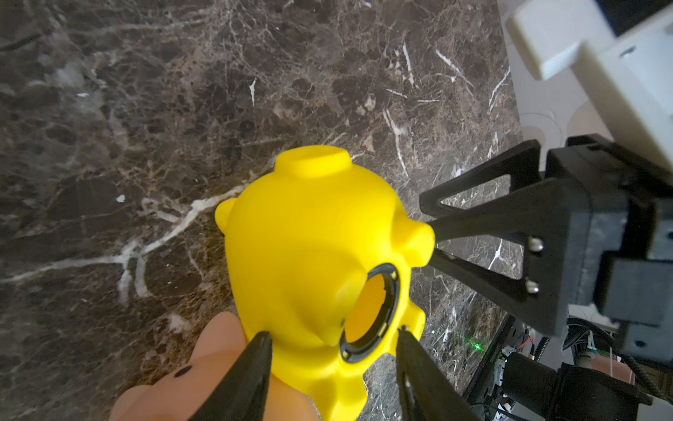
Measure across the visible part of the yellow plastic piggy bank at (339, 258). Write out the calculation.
True size ≈ 7.8 cm
Edges: (267, 331), (399, 199)
Size in pixels = √((399 - 267)² + (331 - 199)²) = 187 px
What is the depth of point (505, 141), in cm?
37.4
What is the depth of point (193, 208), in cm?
15.0
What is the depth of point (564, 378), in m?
0.313
